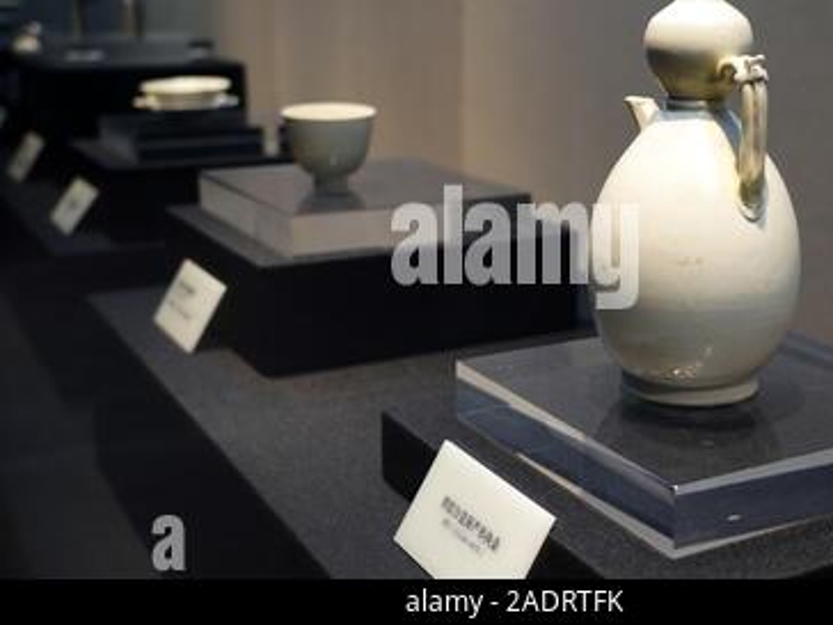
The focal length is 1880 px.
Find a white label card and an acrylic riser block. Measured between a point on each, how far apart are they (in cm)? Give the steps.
White label card: at (472, 523), depth ≈ 112.2 cm
Acrylic riser block: at (731, 447), depth ≈ 108.5 cm
Offset across the image ≈ 15.7 cm
Depth offset = 112.2 - 108.5 = 3.7 cm
Distance = √(offset across the image² + depth offset²) = √(15.7² + 3.7²) = 16.1 cm
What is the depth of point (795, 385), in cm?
118.3
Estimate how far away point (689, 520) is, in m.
1.035
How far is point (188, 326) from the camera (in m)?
1.612
